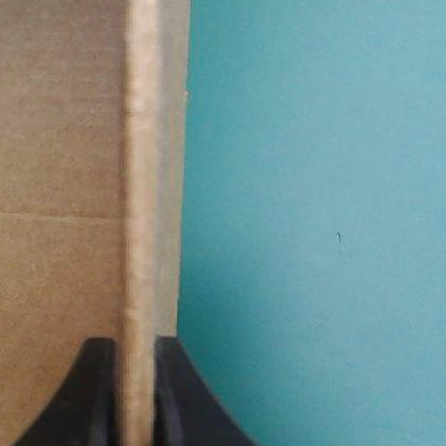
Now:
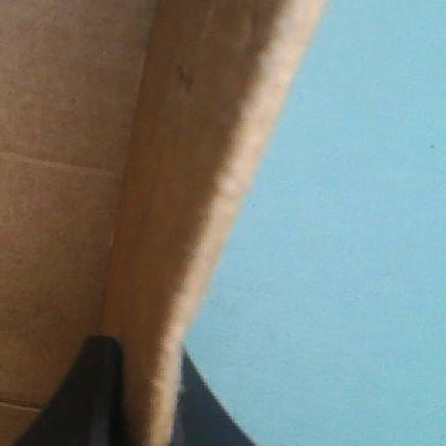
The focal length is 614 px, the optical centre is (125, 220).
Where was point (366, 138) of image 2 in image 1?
[267, 228]
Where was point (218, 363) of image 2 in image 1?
hidden
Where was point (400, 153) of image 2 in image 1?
[294, 238]
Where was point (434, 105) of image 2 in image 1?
[321, 200]
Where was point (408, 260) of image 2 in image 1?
[303, 322]
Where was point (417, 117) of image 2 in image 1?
[308, 210]
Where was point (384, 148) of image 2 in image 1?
[281, 235]
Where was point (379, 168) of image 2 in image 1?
[277, 250]
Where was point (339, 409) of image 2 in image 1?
hidden
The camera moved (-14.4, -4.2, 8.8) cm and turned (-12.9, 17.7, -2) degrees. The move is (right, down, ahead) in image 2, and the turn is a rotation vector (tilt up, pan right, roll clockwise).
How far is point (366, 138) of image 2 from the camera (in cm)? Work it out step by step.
In image 1: (267, 228)
Lens distortion: small
Corrected for the turn = (267, 228) rotated by (12.9, -17.7, 2) degrees = (77, 90)
Disparity in x = 77 - 366 = -289 px
Pixels from centre = 77 - 125 = -48 px
Depth = (focal length * move right - pixels from centre * move ahead) / disparity = (614 * (-14.4) - (-48) * 8.8) / (-289) = (-8841.6 - (-422.4)) / (-289) = -8419.2 / (-289) = 29.1 cm
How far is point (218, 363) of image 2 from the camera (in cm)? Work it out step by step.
In image 1: hidden, so can't triangulate
Depth ~ 28.1 cm
